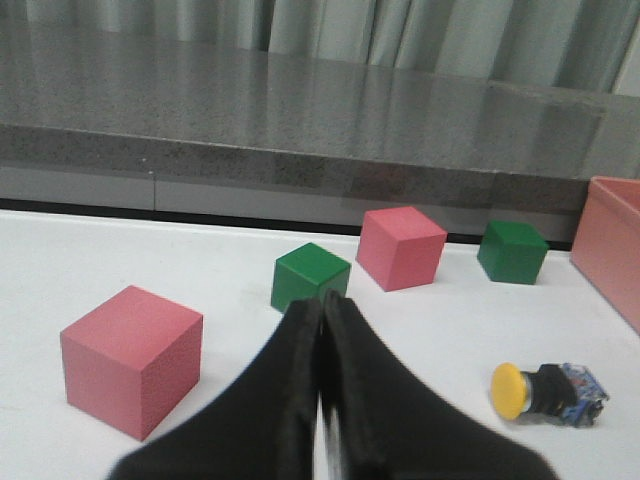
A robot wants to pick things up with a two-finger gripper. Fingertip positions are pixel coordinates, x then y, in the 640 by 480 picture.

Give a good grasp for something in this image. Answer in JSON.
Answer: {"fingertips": [[482, 379], [604, 416]]}

